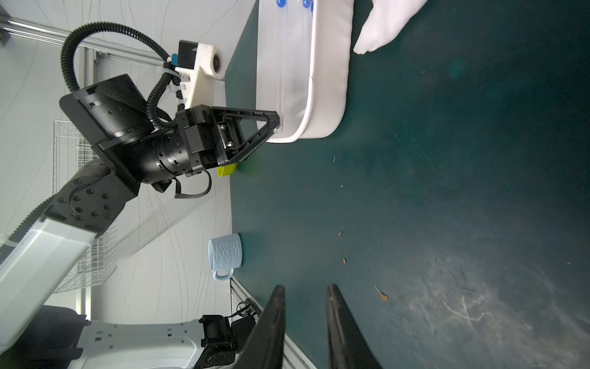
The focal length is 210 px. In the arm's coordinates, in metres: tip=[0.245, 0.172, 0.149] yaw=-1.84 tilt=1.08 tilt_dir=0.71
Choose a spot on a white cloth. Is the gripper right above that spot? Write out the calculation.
White cloth: at (390, 14)
Going straight down, the gripper lands at: (447, 252)
Gap right in the picture ≈ -0.032 m
Gap up in the picture ≈ 0.203 m
Picture right, in the arm's axes = (cos(yaw), sin(yaw)) = (cos(-1.84), sin(-1.84)) = (-0.266, -0.964)
Picture up, in the arm's axes = (-sin(yaw), cos(yaw)) = (0.964, -0.266)
Move = gap right · picture right + gap up · picture up = -0.032 · (-0.266, -0.964) + 0.203 · (0.964, -0.266) = (0.204, -0.023) m
New position = tip + move = (0.245, 0.172) + (0.204, -0.023) = (0.449, 0.149) m
Distance to move = √(0.204² + (-0.023)²) = 0.205 m
Lined up (within 0.02 m)? 0.205 ≥ 0.02, so no
